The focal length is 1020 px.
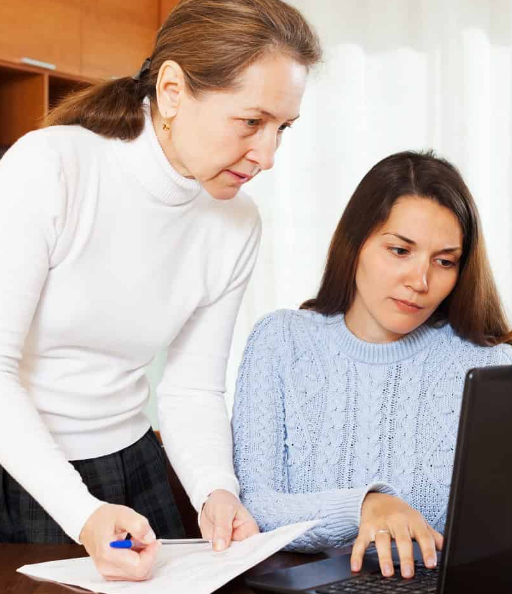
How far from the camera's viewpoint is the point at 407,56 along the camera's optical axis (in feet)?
13.9

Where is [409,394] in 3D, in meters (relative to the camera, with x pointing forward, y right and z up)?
(1.61, 0.24, -0.16)

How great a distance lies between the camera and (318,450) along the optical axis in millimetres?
1588

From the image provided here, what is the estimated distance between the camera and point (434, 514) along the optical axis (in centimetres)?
152

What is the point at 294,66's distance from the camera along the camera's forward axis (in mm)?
1277

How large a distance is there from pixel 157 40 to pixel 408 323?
574 millimetres

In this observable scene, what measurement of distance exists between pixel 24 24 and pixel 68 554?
2794mm

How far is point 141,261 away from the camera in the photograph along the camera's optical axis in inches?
56.5

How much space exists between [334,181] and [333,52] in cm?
54

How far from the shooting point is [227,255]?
5.08ft

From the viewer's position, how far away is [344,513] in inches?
49.7

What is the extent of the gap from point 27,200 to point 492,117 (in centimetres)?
319

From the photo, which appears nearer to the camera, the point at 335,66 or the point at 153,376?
the point at 153,376

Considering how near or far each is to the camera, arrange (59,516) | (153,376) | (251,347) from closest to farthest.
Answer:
(59,516)
(251,347)
(153,376)

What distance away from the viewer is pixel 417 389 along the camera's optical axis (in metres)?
1.62

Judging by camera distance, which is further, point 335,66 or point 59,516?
point 335,66

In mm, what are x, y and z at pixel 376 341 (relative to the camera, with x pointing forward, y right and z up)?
(1670, 197, -73)

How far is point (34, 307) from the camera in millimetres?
1242

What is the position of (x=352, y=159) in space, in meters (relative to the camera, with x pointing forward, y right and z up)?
(4.30, 0.41, 0.58)

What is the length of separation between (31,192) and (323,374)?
606 millimetres

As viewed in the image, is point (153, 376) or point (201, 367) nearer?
point (201, 367)

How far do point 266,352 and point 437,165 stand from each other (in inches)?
16.4

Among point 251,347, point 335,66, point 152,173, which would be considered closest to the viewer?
point 152,173
